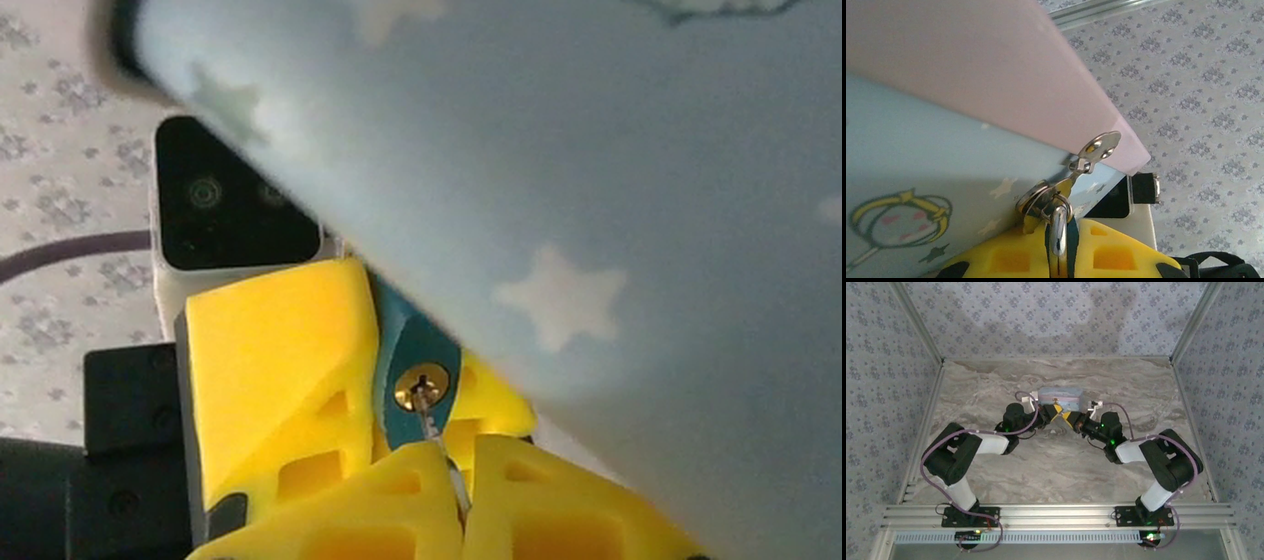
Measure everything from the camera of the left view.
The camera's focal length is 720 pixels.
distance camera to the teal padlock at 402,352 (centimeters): 9.8
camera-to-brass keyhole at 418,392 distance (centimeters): 10.2
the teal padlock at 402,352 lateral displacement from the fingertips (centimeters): 0.8 left
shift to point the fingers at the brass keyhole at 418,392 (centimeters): 0.6 left, then 0.5 up
